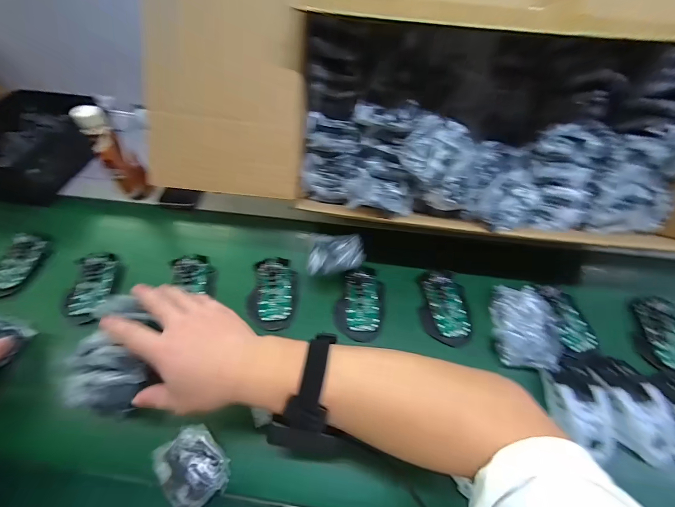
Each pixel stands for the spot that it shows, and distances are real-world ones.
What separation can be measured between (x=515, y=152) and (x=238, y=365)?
1.461 feet

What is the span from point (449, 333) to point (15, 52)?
134.6 centimetres

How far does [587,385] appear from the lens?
36.7 centimetres

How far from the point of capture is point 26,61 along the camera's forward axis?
35.30 inches

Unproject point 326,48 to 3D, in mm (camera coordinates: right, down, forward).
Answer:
(-14, -255, 376)

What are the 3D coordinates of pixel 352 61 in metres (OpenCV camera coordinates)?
(0.018, -0.240, 0.378)

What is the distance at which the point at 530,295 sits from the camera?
435mm

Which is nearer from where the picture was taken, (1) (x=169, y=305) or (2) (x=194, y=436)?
(1) (x=169, y=305)

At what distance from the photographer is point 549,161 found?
0.384 m

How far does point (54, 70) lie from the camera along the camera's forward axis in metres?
0.985

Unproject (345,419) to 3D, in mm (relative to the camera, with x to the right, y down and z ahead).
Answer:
(7, 130, 236)

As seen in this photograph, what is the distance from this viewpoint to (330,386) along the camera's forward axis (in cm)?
24.2

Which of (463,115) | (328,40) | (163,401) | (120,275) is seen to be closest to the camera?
(163,401)

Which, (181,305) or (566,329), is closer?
(181,305)

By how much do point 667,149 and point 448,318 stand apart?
0.326 metres

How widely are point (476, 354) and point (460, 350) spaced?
0.81 inches

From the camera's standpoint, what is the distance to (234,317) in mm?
306

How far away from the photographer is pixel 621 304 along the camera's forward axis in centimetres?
46.1

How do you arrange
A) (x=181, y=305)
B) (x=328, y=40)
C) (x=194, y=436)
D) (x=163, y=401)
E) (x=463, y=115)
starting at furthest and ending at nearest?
(x=463, y=115), (x=328, y=40), (x=194, y=436), (x=181, y=305), (x=163, y=401)

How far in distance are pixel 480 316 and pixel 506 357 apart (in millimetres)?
63

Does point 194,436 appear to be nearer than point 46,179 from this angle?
Yes

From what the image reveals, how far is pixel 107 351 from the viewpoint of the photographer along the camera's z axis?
13.36 inches

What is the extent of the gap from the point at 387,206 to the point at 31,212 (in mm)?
655
